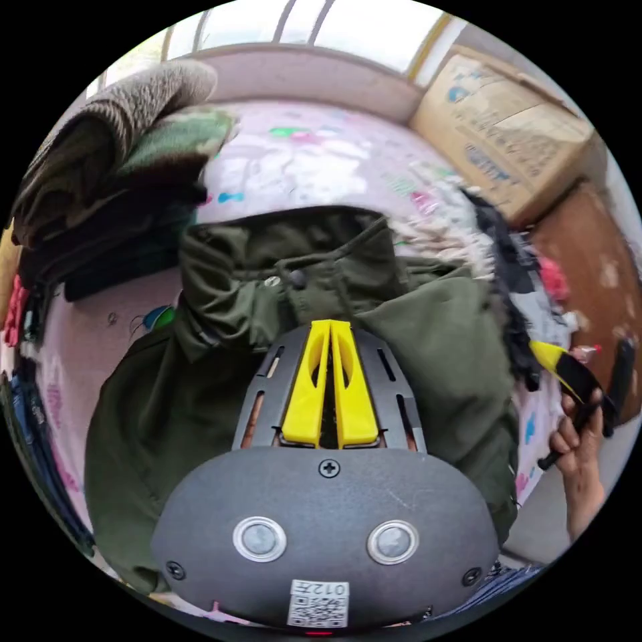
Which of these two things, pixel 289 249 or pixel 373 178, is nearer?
pixel 289 249

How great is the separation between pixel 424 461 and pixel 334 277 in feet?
0.66

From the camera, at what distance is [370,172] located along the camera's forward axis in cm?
41.7

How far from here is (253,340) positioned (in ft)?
0.55

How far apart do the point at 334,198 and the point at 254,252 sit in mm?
236

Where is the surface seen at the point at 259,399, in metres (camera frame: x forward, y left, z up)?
(0.074, 0.028, -0.032)

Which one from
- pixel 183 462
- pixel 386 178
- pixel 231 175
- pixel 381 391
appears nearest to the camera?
pixel 381 391

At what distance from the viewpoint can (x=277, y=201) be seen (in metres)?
0.30

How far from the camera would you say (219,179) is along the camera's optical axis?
0.960 ft

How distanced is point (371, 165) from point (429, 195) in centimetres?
19.9

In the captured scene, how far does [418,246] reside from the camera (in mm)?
325

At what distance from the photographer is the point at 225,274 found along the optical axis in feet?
0.48

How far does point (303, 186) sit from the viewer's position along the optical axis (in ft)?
1.08

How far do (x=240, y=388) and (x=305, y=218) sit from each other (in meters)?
0.22

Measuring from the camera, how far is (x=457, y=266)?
307 millimetres

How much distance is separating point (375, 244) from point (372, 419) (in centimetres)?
18.8

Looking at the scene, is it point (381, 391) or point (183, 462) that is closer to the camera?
point (381, 391)

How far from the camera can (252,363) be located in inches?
6.63

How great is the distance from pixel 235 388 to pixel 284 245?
173mm

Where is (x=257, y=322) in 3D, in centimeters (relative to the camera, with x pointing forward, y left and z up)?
(17.7, 6.6, 0.3)

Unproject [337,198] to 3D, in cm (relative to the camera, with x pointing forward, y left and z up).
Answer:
(33.5, -2.5, 25.9)

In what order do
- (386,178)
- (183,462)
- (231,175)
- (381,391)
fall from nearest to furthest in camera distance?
(381,391) → (183,462) → (231,175) → (386,178)

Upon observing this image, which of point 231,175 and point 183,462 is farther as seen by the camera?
point 231,175
